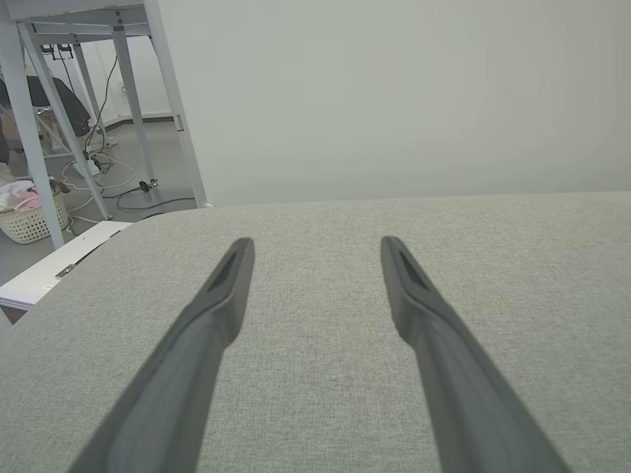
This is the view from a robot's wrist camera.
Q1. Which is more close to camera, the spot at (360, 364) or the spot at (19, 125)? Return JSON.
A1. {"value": "spot at (360, 364)"}

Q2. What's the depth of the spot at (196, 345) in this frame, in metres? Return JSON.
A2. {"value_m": 0.068}

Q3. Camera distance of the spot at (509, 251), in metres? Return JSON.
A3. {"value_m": 0.336}

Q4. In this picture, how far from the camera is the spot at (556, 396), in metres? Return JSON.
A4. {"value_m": 0.212}

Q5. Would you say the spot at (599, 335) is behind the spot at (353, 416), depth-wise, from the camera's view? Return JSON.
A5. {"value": true}

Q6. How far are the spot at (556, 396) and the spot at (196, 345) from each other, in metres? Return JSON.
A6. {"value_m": 0.246}

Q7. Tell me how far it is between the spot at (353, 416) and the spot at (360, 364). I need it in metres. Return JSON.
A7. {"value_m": 0.037}

